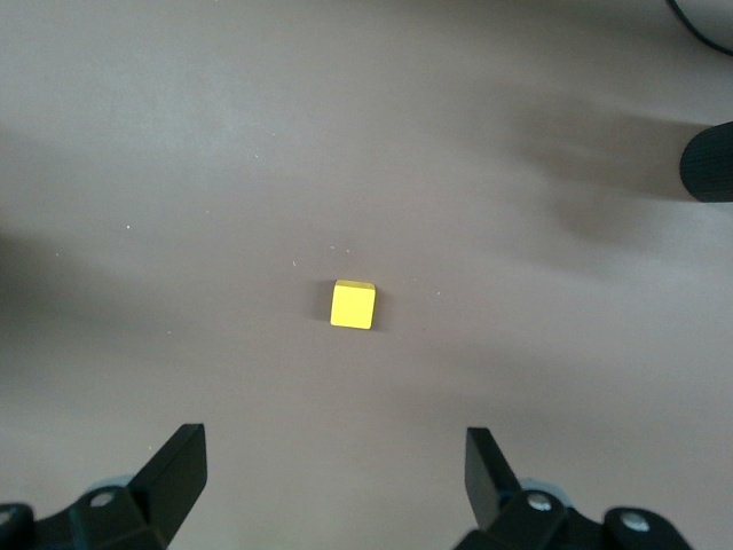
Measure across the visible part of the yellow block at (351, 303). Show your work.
Physical size ~ 4.9 cm
Opposite edges: (332, 302), (373, 306)
Size in the image = sqrt((373 - 332)**2 + (306 - 302)**2) = 41 px
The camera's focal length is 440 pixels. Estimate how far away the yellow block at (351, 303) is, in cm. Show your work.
Distance = focal length * physical size / size in the image = 440 * 4.9 / 41 = 52.6 cm
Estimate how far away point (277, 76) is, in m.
0.544
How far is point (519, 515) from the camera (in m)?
0.101
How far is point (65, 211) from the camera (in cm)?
56.8
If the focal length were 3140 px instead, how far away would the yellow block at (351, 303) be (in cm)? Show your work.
Distance = focal length * physical size / size in the image = 3140 * 4.9 / 41 = 375.3 cm
